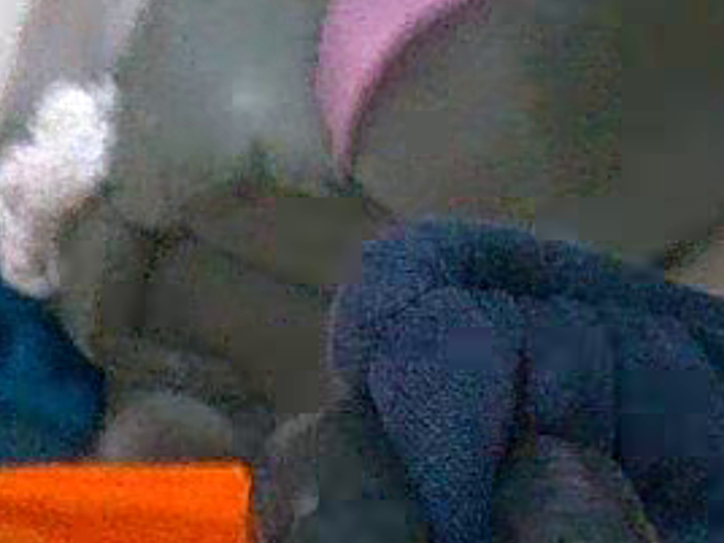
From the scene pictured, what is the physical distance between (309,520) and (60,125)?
3.636 feet

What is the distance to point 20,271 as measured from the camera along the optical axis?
1.145 meters

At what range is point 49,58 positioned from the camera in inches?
45.31

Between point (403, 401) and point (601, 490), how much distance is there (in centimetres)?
1.8

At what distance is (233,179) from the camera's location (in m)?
1.013

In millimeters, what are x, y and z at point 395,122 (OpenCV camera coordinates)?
(28, -121, 935)

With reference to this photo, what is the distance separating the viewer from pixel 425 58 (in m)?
0.897

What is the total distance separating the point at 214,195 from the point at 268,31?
6.29 inches

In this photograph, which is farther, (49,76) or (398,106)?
(49,76)

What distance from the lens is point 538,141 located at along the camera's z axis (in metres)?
0.946

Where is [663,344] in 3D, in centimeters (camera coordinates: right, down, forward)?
(3.0, 0.7, 10.9)

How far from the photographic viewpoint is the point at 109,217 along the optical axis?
111.1cm

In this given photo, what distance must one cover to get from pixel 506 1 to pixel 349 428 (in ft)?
2.654

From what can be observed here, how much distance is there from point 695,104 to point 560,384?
35.03 inches

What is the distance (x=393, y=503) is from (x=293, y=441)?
1.4cm

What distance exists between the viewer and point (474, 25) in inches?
34.39

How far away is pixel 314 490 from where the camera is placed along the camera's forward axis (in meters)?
0.076

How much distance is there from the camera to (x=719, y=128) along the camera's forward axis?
95.4cm

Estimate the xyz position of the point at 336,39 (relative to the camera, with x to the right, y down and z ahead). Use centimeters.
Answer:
(-2.3, -20.8, 103.1)
